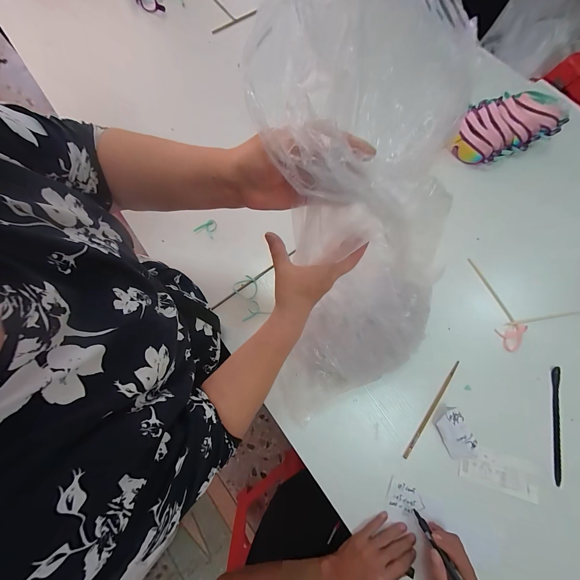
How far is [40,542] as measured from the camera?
0.14 meters

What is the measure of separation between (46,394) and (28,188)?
0.581 ft

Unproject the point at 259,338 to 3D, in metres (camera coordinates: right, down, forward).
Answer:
(-0.042, 0.067, 0.349)

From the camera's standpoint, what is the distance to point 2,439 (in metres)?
0.14

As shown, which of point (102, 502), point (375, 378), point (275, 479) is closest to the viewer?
point (102, 502)

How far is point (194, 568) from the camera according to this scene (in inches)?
40.75

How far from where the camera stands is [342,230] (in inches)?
12.88

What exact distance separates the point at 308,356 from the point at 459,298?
1.266 ft

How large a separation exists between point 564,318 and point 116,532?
83.6cm

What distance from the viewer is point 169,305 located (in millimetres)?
340

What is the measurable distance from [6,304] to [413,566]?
68.1 centimetres

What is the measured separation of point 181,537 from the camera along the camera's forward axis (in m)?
1.07

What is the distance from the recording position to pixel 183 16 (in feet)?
2.93

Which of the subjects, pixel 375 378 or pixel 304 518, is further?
pixel 304 518

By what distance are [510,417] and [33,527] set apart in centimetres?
72.1

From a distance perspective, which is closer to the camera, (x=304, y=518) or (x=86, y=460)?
(x=86, y=460)

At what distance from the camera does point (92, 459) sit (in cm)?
17.0

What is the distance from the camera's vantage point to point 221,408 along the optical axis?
0.33m

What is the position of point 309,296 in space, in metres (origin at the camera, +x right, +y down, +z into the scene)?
(0.026, 0.009, 0.335)

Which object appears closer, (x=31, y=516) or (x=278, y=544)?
(x=31, y=516)

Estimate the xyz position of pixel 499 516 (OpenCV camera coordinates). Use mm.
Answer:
(394, 426, 472)

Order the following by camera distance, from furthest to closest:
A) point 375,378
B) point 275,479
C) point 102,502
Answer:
point 275,479, point 375,378, point 102,502

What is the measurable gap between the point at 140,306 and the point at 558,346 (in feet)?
2.65
